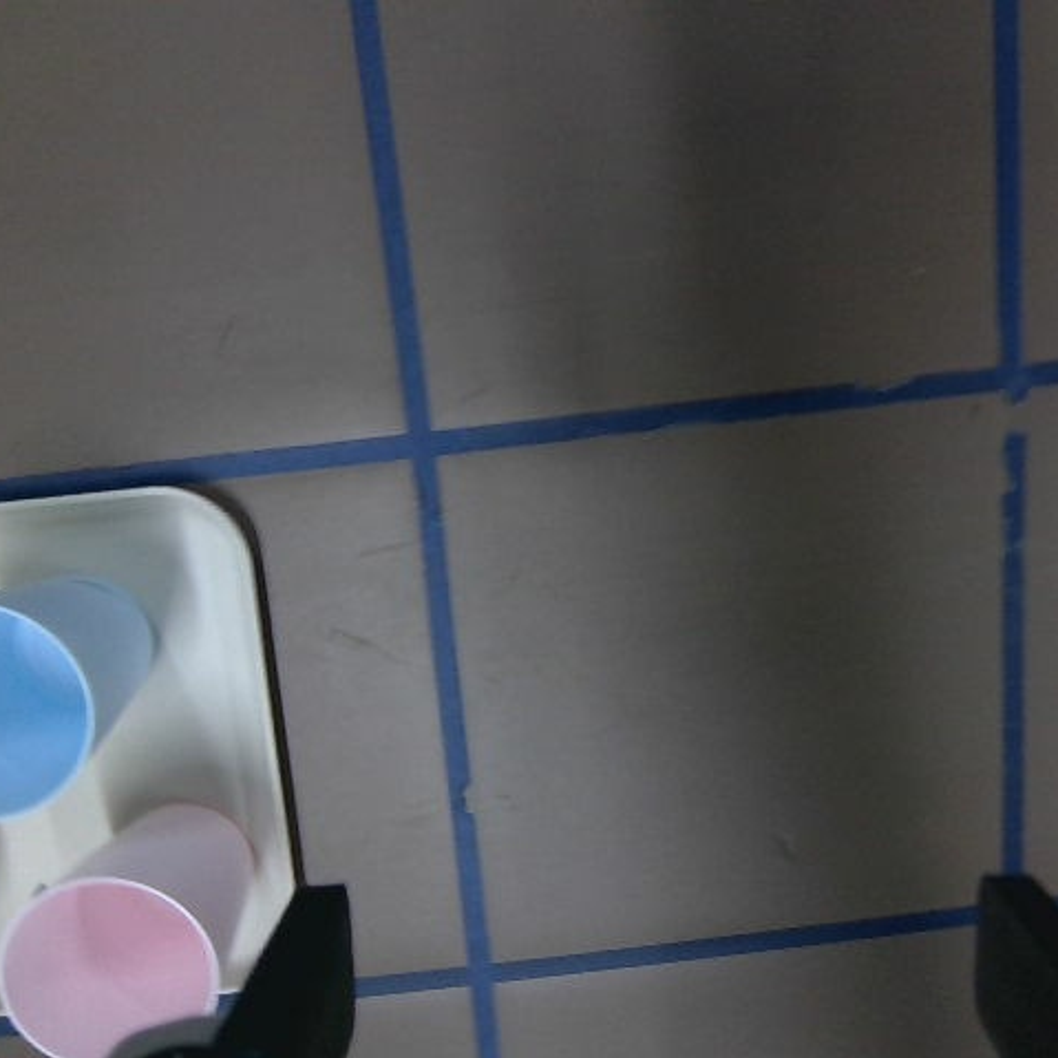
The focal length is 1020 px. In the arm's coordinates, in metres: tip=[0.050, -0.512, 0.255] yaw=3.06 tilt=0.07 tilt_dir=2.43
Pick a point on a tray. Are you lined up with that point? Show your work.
Tray: pixel (197, 738)
Going straight down, the gripper lands at: (578, 576)
Error right in the image ≈ -0.161 m
Error up in the image ≈ -0.064 m
Image right, in the arm's axes = (cos(yaw), sin(yaw)) = (cos(3.06), sin(3.06)) = (-0.997, 0.082)
Image up, in the arm's axes = (-sin(yaw), cos(yaw)) = (-0.082, -0.997)
Move = error right × image right + error up × image up = -0.161 × (-0.997, 0.082) + (-0.064) × (-0.082, -0.997) = (0.166, 0.051) m
Target = tip + move = (0.050, -0.512) + (0.166, 0.051) = (0.216, -0.461) m
Distance to move = √(0.166² + 0.051²) = 0.174 m
Lined up (within 0.02 m)? 0.174 ≥ 0.02, so no
